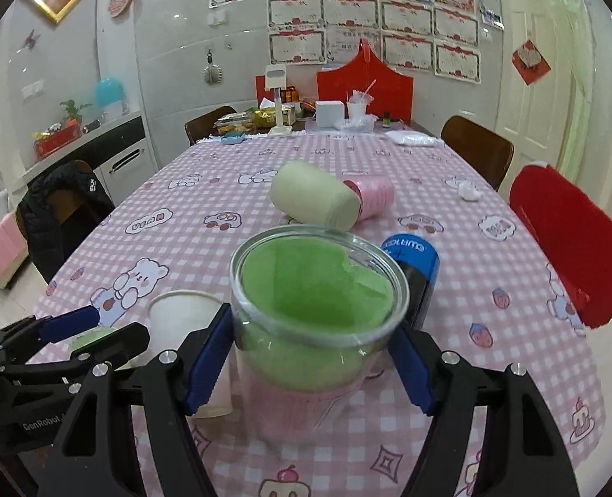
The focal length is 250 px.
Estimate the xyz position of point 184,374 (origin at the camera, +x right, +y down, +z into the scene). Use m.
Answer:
(-0.038, 0.040, 0.066)

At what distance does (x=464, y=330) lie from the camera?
20.9 cm

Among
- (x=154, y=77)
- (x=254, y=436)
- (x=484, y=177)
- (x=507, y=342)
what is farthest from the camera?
(x=154, y=77)

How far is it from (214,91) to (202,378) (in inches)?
56.36

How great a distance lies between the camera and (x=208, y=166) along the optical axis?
56.4 cm

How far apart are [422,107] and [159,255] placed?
1.31 m

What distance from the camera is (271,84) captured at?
65.3 centimetres

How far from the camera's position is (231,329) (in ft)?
0.34

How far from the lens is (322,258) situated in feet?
0.38

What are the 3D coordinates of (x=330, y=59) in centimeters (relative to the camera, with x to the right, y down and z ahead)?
(11.7, -90.3, 96.8)

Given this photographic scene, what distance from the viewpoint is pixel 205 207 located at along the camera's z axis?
411 mm

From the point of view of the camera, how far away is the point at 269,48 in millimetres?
951

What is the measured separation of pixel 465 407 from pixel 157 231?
1.415 feet

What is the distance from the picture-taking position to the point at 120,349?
0.10 m

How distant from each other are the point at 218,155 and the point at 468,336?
678 millimetres

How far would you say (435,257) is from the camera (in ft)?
0.70

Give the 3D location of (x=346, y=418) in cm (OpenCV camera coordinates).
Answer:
(3.1, 13.0, 16.1)

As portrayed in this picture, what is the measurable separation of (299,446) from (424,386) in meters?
0.14

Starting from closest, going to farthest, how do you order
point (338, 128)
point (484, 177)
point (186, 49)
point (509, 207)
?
1. point (509, 207)
2. point (484, 177)
3. point (338, 128)
4. point (186, 49)

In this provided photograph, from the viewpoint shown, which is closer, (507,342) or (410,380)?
(410,380)

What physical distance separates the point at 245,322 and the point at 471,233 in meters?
0.36

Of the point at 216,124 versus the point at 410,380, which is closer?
the point at 410,380
